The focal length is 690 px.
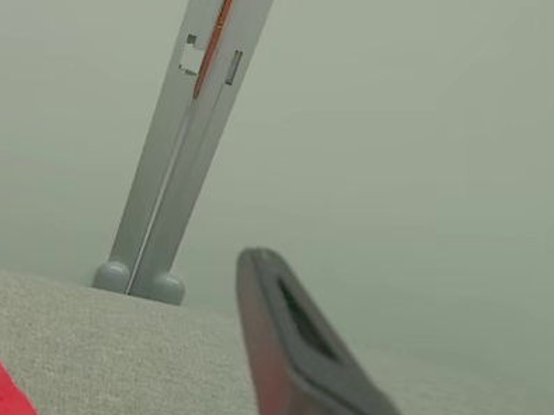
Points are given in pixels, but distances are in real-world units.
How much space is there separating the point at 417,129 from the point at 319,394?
0.726 meters

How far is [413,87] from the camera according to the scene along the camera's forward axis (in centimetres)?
77.0

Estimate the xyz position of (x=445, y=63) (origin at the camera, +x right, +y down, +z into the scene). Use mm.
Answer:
(161, -144, 767)

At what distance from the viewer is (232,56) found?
708mm

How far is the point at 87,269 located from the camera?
0.760 metres

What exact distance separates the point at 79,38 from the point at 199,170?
0.190 m

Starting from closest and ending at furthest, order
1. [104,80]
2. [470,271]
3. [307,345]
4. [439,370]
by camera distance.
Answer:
1. [307,345]
2. [439,370]
3. [104,80]
4. [470,271]

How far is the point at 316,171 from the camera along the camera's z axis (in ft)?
2.567

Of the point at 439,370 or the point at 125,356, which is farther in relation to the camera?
the point at 439,370

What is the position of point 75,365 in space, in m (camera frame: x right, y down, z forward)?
(-0.106, 0.085, 0.355)

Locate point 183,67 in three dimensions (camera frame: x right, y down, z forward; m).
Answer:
(-0.093, -0.142, 0.700)

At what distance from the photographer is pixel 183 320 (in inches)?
18.39

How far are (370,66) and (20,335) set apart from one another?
1.639ft

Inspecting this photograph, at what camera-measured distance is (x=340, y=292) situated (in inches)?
33.49

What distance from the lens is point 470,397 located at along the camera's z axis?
52.1 cm

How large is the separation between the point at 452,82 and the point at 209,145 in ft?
0.822

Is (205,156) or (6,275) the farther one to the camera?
(205,156)

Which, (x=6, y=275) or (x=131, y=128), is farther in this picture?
(x=131, y=128)

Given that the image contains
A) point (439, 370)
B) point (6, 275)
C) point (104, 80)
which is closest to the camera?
point (6, 275)

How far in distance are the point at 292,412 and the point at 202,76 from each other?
65.0 cm

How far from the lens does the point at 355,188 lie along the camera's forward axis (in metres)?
0.801

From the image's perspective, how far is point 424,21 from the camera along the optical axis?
2.443 ft

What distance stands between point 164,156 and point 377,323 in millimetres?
337
